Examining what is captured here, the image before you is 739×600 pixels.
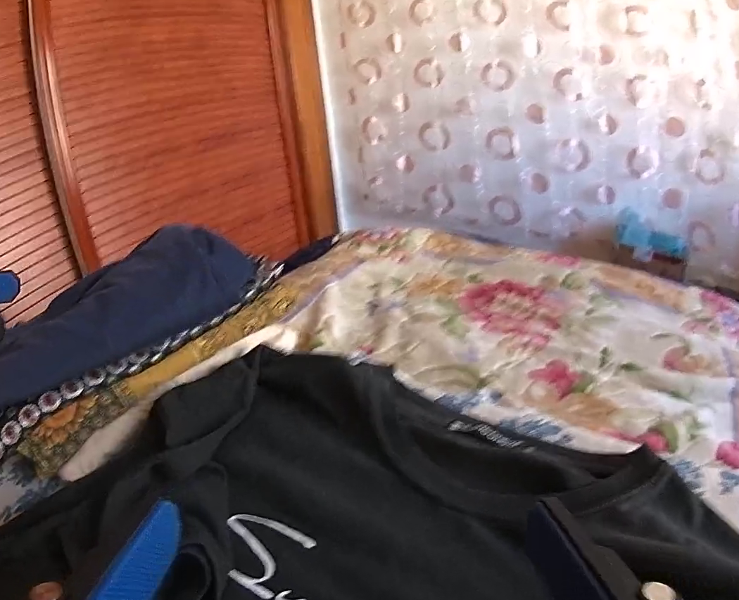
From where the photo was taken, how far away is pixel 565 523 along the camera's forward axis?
8.7 centimetres

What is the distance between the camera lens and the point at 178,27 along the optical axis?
2.699 feet

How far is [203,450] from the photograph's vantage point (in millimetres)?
308

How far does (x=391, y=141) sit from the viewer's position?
2.037 metres

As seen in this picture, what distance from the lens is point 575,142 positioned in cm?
157.9

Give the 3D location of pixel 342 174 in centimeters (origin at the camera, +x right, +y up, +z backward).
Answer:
(-13.9, 67.2, -228.1)

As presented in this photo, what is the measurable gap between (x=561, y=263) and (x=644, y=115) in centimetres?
83.8

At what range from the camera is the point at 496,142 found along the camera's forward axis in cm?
177.0

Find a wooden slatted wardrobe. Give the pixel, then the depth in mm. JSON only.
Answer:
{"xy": [74, 112], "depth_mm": 673}

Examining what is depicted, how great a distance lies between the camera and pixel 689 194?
137.7 centimetres

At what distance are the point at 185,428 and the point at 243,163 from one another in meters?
0.932

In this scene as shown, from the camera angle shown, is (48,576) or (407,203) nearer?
(48,576)

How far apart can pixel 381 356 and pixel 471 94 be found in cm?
138.6

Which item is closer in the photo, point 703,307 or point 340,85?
point 703,307

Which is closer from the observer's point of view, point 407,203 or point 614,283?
point 614,283

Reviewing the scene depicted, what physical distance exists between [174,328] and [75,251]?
0.570 m

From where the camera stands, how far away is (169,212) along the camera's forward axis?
93.6 cm

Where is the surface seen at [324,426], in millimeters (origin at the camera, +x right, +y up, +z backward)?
(-37, -104, -353)
